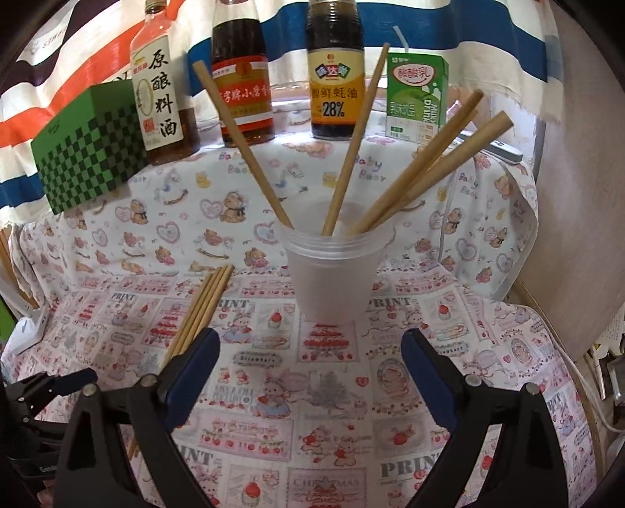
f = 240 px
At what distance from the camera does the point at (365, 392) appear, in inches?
Its depth is about 6.6 in.
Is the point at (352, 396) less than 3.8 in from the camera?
Nope.
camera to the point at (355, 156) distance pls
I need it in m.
0.148 m, roughly.
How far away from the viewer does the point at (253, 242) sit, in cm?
Close to 27.6 cm.
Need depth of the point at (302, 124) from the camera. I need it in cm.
About 28.4 cm.
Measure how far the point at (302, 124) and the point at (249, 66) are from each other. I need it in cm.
~12.3 cm
